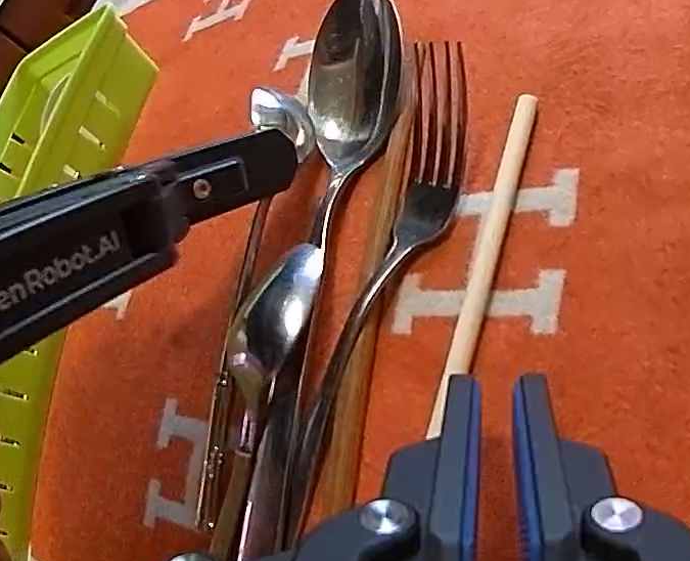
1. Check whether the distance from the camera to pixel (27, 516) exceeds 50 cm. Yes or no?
no
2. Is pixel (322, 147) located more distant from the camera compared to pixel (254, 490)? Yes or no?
yes
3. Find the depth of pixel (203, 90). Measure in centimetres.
~27.5 cm
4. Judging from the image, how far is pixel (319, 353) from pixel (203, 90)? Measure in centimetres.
~15.5 cm
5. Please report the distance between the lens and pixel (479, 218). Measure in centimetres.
~16.3 cm
